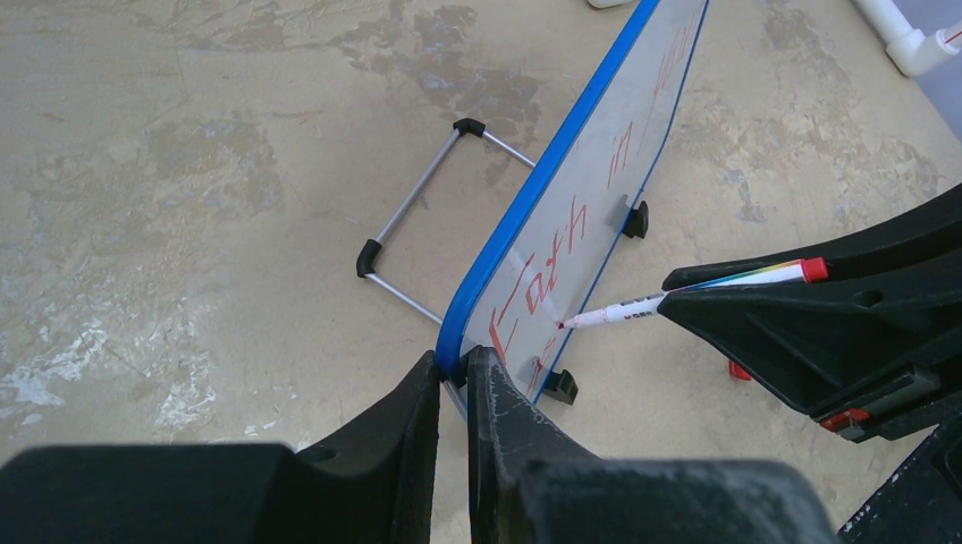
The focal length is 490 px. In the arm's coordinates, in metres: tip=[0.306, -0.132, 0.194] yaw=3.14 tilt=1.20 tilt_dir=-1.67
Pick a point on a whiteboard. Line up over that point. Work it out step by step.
Whiteboard: at (525, 252)
Spot straight below the gripper: (462, 356)
Error right in the image: about 0.017 m
Error up in the image: about 0.031 m
Image right, in the arm's axes = (cos(yaw), sin(yaw)) = (cos(3.14), sin(3.14)) = (-1.000, 0.002)
Image up, in the arm's axes = (-sin(yaw), cos(yaw)) = (-0.002, -1.000)
Move = error right * image right + error up * image up = 0.017 * (-1.000, 0.002) + 0.031 * (-0.002, -1.000) = (-0.017, -0.031) m
New position = tip + move = (0.306, -0.132) + (-0.017, -0.031) = (0.289, -0.163) m
Length of the move = sqrt((-0.017)^2 + (-0.031)^2) = 0.035 m
Lined up already (within 0.02 m)? 0.035 >= 0.02, so no
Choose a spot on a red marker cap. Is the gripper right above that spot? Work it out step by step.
Red marker cap: at (812, 265)
Spot straight below the gripper: (462, 356)
Error right in the image: about 0.143 m
Error up in the image: about 0.043 m
Image right, in the arm's axes = (cos(yaw), sin(yaw)) = (cos(3.14), sin(3.14)) = (-1.000, 0.002)
Image up, in the arm's axes = (-sin(yaw), cos(yaw)) = (-0.002, -1.000)
Move = error right * image right + error up * image up = 0.143 * (-1.000, 0.002) + 0.043 * (-0.002, -1.000) = (-0.143, -0.043) m
New position = tip + move = (0.306, -0.132) + (-0.143, -0.043) = (0.163, -0.175) m
Length of the move = sqrt((-0.143)^2 + (-0.043)^2) = 0.149 m
Lined up (within 0.02 m)? 0.149 >= 0.02, so no
